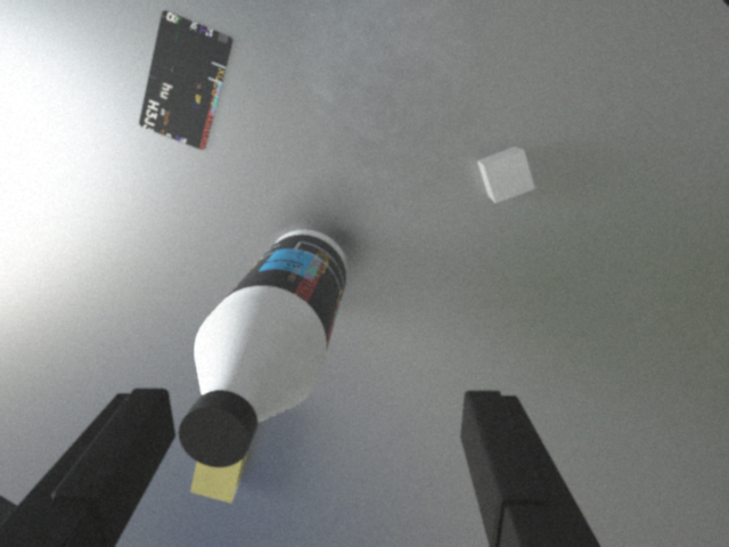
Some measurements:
distance from camera to the block at pixel x=506, y=174 (centimeters):
35
depth reading for the card at pixel x=185, y=80 (centimeters):
37
the point at x=711, y=311 z-depth (centimeters):
40
dist the point at x=630, y=220 to the card at pixel x=185, y=80 (centimeters):
36
